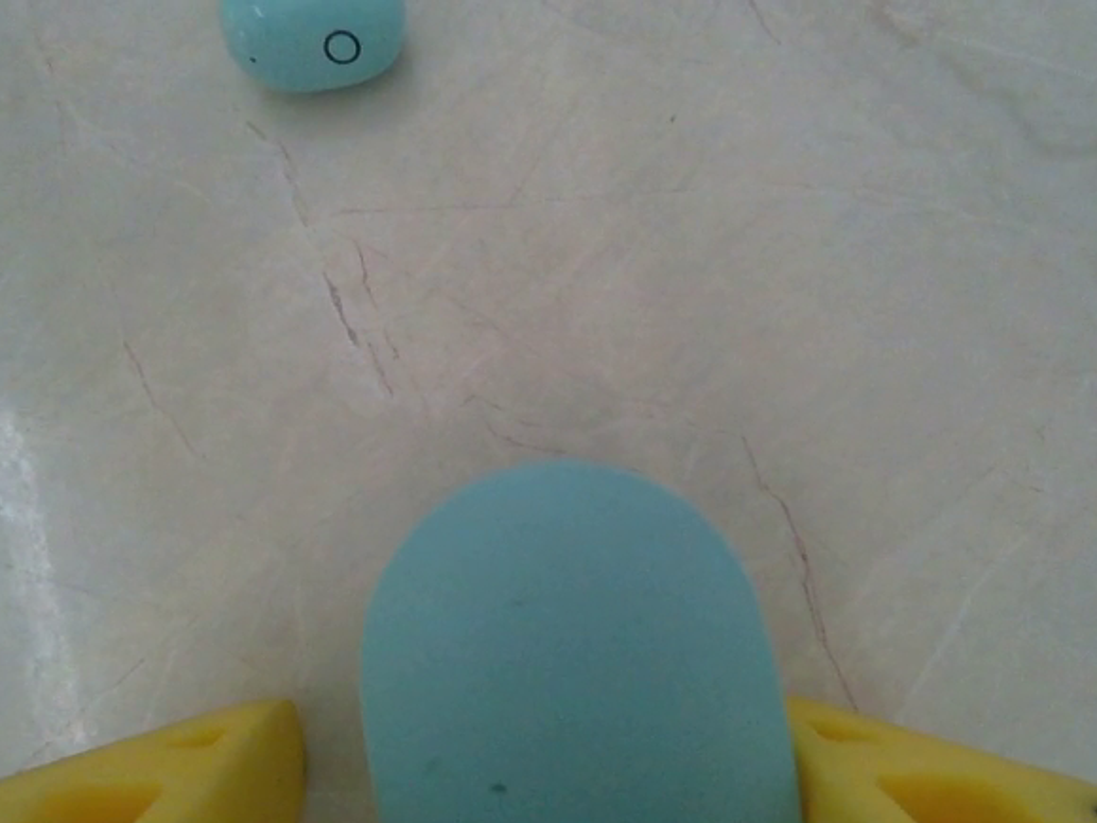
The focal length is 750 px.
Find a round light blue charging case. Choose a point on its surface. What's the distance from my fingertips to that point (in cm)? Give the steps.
Where the fingertips would meet: at (517, 737), depth ≈ 9.3 cm
Round light blue charging case: at (297, 46), depth ≈ 8.4 cm
Forward = object depth - fingertip depth = 8.4 - 9.3 = -0.9 cm
Right of the fingertips ≈ -2.5 cm
Down from the fingertips ≈ -8.2 cm
Straight-line distance = √(forward² + right² + down²) = √((-0.9)² + (-2.5)² + (-8.2)²) = 8.6 cm
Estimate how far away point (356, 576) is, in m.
0.095
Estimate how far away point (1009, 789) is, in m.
0.066
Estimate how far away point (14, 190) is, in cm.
9.5
